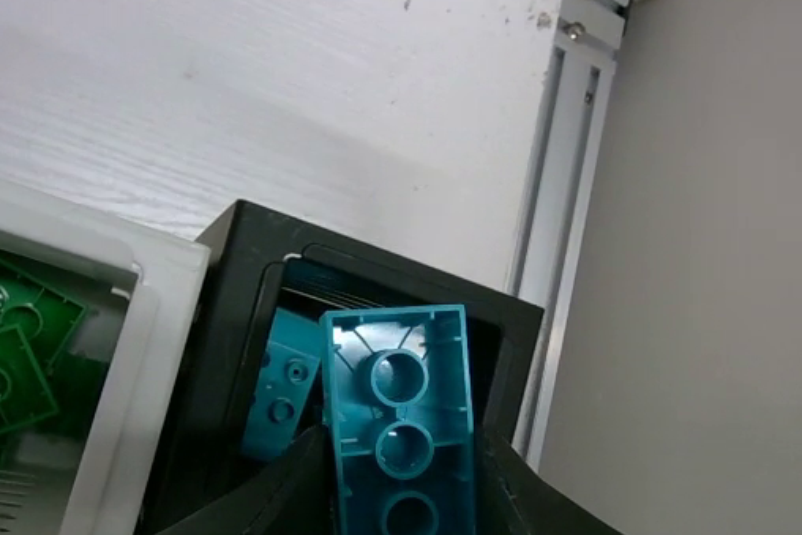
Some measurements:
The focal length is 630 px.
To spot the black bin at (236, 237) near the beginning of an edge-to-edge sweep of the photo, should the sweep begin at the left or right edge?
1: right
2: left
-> 2
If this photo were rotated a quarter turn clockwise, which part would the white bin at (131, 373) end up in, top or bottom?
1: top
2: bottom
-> 1
